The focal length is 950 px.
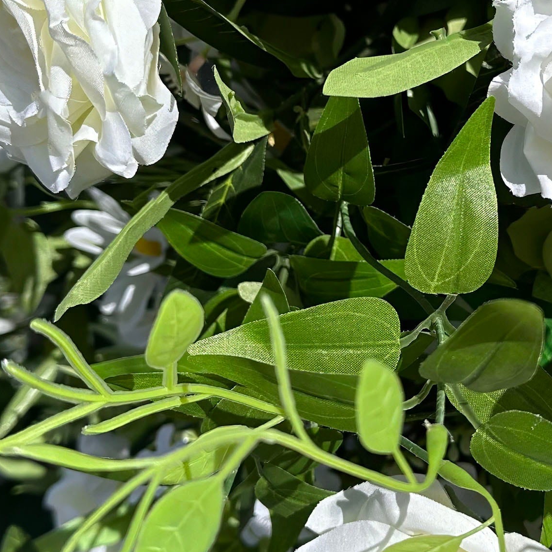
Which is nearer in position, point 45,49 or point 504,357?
point 504,357

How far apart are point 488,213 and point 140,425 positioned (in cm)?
25

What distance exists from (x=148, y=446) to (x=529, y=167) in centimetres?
29

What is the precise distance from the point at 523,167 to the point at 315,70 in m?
0.12

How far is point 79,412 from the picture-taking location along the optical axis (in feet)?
0.74

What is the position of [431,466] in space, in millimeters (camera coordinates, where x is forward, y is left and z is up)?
(205, -34, -41)

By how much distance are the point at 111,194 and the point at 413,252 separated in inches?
7.7

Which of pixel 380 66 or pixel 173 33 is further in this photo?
pixel 173 33

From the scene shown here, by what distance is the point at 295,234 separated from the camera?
33cm

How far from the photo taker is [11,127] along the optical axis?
0.96 feet

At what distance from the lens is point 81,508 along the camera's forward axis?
0.47 m

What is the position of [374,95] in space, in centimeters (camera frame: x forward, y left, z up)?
(26, -3, 5)

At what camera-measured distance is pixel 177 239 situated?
31cm

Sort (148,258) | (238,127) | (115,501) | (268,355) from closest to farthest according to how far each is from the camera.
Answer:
(115,501) → (268,355) → (238,127) → (148,258)

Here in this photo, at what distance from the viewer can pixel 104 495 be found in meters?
0.47

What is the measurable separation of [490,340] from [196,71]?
174 millimetres

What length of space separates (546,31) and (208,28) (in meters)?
0.13

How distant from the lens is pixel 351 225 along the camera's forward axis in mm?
329

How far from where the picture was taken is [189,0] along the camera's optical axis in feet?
1.01

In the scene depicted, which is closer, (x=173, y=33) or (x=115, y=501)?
(x=115, y=501)

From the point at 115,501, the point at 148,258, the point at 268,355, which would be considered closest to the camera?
the point at 115,501

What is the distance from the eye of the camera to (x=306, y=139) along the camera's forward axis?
35 cm

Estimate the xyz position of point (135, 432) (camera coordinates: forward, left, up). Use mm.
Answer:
(461, 64, -72)
